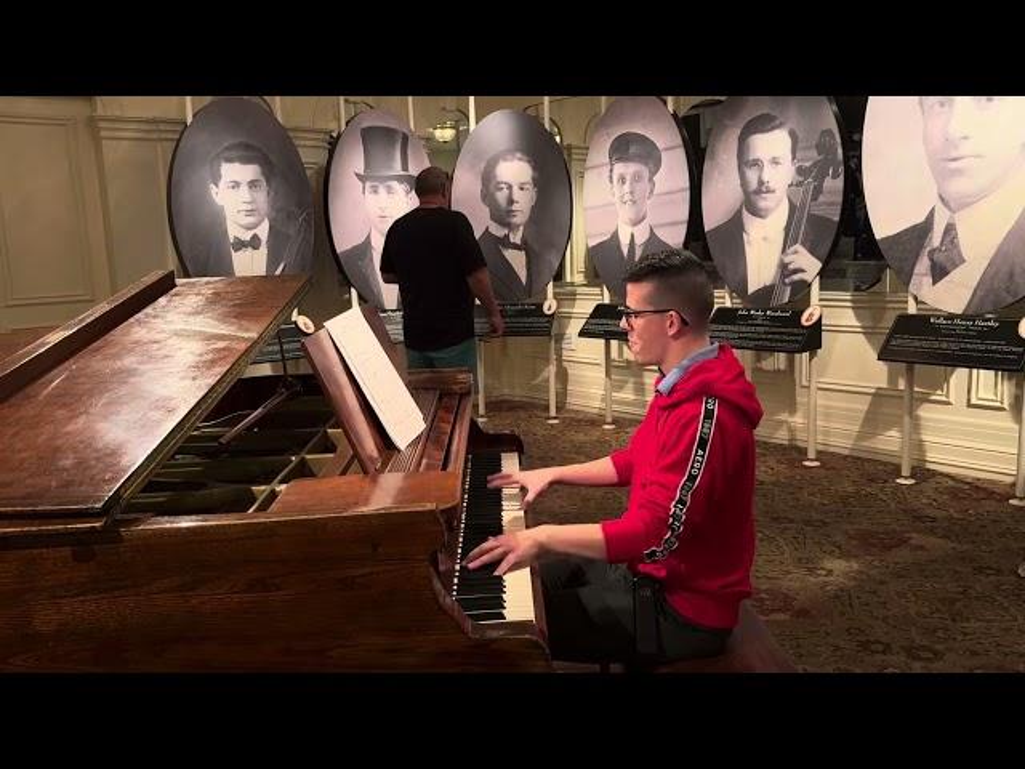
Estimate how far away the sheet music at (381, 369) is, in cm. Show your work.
Edges: (339, 314), (414, 440)
True span ~ 35.6 cm
Span in the image = sqrt((414 - 339)**2 + (440 - 314)**2) = 147 px
Focal length ~ 880 px
Distance from the camera = focal length * true span / span in the image = 880 * 35.6 / 147 = 213.1 cm
